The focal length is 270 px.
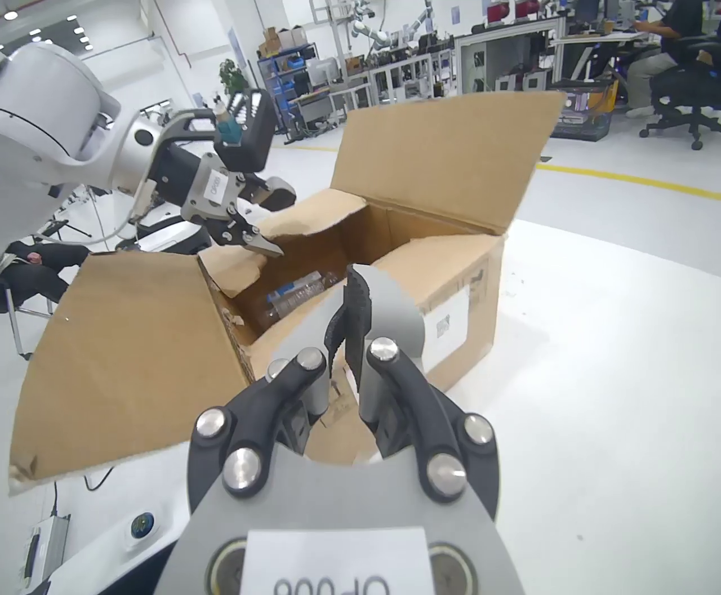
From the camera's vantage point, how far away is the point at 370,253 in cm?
44.1

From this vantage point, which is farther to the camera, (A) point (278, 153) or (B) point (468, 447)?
(A) point (278, 153)

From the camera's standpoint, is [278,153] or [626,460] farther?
[278,153]

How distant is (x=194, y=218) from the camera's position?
278 millimetres

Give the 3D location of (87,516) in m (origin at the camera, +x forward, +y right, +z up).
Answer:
(0.875, -0.949, -0.822)

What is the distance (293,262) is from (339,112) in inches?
230.94

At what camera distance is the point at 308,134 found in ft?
16.507

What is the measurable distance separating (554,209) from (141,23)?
8441mm

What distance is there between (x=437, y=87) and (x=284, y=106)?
2.986m

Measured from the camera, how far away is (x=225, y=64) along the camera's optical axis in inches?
220.58

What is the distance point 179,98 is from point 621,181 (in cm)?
785.9

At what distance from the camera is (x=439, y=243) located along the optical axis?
28.3cm

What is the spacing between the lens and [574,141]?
2069 mm

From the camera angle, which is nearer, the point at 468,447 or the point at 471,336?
the point at 468,447

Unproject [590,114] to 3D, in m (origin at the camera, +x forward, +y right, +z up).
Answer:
(1.952, 1.905, 1.391)

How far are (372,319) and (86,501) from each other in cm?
150.5

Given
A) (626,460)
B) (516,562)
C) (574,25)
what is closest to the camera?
(516,562)

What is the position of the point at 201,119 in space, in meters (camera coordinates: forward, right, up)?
(0.221, -0.125, 0.143)

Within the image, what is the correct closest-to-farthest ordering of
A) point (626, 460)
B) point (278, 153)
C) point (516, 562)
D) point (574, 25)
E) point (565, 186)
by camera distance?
point (516, 562) → point (626, 460) → point (565, 186) → point (574, 25) → point (278, 153)

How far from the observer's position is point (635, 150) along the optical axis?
5.667 ft

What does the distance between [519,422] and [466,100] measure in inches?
13.12

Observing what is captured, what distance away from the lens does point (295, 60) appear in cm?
533.5

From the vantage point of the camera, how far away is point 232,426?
0.070 metres
